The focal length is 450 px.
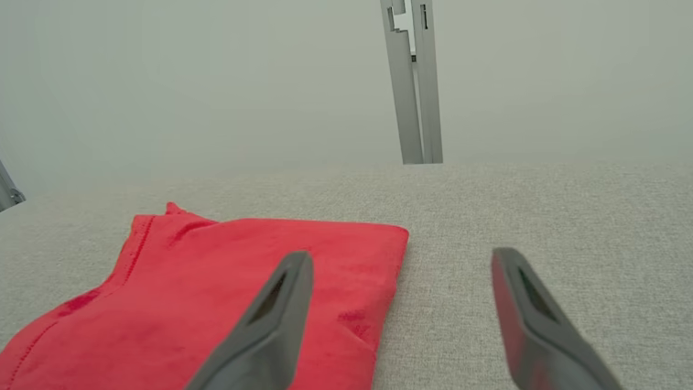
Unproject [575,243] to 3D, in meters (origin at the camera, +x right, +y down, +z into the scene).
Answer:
(0.161, 0.034, 0.302)

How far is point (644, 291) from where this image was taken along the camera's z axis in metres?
0.250

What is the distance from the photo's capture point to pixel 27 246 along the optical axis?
1.571ft

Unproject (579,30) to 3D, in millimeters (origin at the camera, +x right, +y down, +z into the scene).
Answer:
(337, -239, 638)

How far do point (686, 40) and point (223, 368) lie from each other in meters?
0.761

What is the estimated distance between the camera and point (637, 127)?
0.667 meters

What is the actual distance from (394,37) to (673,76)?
0.421 meters

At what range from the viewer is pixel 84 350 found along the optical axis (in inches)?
10.07

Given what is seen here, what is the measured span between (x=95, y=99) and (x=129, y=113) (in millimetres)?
80

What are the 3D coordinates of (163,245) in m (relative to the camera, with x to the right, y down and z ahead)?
(-0.136, 0.039, 0.349)

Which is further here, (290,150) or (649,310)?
(290,150)

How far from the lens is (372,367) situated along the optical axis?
0.745 ft

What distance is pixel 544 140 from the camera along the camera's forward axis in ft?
2.373

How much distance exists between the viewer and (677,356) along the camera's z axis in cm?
20.8

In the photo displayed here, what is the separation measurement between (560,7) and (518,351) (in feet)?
2.248

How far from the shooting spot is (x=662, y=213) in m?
0.319

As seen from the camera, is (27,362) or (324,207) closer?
(27,362)

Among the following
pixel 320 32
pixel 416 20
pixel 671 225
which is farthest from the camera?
pixel 320 32

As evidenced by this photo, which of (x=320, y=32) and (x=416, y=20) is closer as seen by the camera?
(x=416, y=20)

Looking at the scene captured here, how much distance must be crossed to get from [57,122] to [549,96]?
3.323ft

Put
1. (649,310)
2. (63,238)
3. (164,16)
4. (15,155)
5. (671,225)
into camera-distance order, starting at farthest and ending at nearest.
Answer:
(15,155)
(164,16)
(63,238)
(671,225)
(649,310)

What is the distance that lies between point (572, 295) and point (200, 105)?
808 millimetres

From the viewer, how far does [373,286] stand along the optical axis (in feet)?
0.866
